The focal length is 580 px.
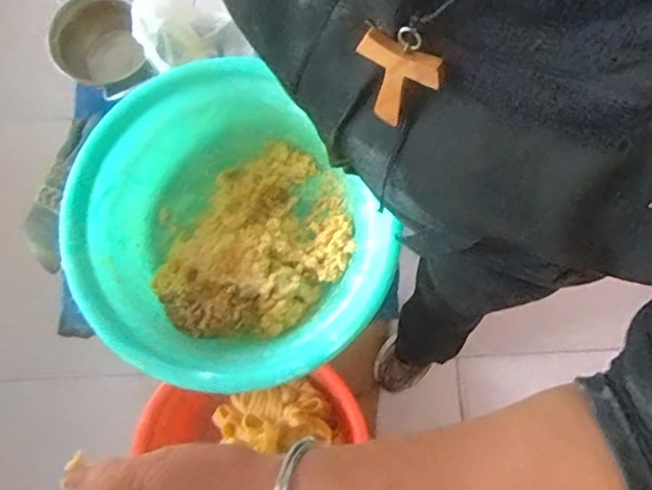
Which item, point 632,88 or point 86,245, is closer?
point 632,88

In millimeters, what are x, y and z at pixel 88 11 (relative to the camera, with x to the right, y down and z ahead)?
(-374, -369, 917)

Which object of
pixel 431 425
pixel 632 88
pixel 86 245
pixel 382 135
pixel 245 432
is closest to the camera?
pixel 632 88

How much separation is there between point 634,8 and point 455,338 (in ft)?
3.593

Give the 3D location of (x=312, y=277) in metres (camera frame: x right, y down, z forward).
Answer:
(-0.019, 0.047, 0.896)

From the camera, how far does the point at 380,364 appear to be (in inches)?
49.58

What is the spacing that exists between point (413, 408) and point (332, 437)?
0.203 metres

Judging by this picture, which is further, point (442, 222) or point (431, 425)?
point (431, 425)

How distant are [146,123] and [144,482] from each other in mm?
587

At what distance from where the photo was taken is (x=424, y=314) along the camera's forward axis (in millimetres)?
1220

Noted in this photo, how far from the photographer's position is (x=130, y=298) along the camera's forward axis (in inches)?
32.49

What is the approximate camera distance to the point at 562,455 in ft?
0.908

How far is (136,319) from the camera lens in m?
0.794

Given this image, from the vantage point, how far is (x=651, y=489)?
0.848ft

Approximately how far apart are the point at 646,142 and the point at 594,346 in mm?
1153

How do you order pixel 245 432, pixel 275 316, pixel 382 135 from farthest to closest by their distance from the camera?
pixel 245 432
pixel 275 316
pixel 382 135

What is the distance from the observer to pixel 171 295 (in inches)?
32.64

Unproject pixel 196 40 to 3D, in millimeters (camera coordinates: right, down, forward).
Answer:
(-202, -320, 901)

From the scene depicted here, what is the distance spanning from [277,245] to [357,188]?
0.483 feet

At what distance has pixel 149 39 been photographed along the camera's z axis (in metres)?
0.859

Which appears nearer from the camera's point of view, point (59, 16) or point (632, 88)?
point (632, 88)

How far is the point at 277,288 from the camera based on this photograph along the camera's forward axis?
0.867 meters

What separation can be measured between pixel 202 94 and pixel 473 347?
798 mm
